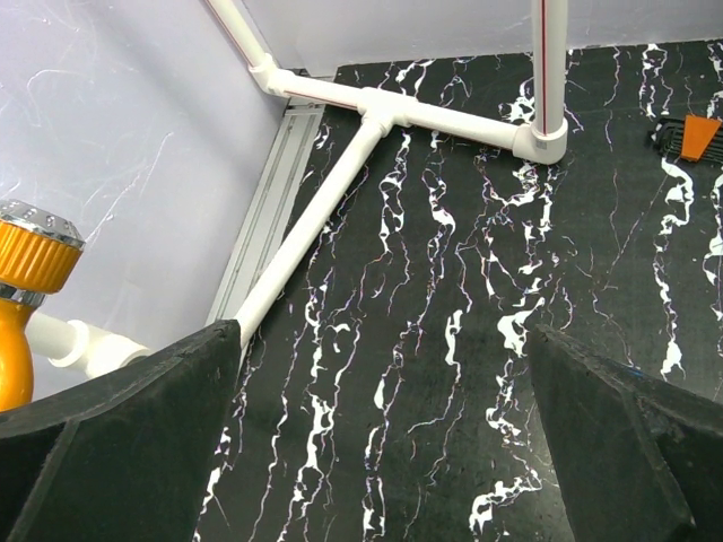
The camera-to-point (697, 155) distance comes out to 433 millimetres.
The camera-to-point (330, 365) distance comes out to 463 millimetres.
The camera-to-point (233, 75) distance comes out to 600 millimetres.
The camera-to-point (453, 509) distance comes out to 374 millimetres.
